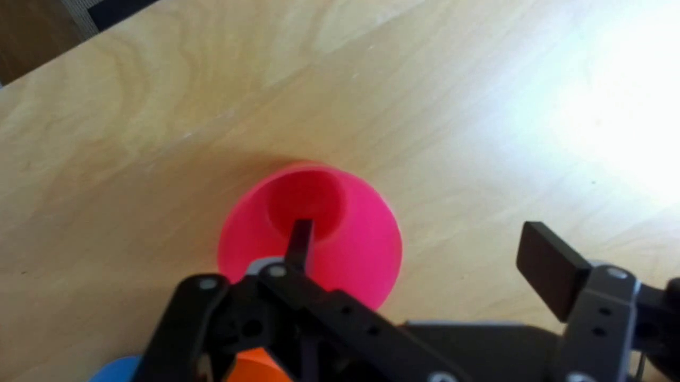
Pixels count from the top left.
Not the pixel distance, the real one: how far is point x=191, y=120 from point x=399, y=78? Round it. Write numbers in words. Twelve centimetres
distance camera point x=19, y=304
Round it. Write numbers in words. Twenty-four centimetres
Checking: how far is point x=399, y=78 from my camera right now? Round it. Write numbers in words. Twenty-three centimetres
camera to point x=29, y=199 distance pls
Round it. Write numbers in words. Twenty-two centimetres
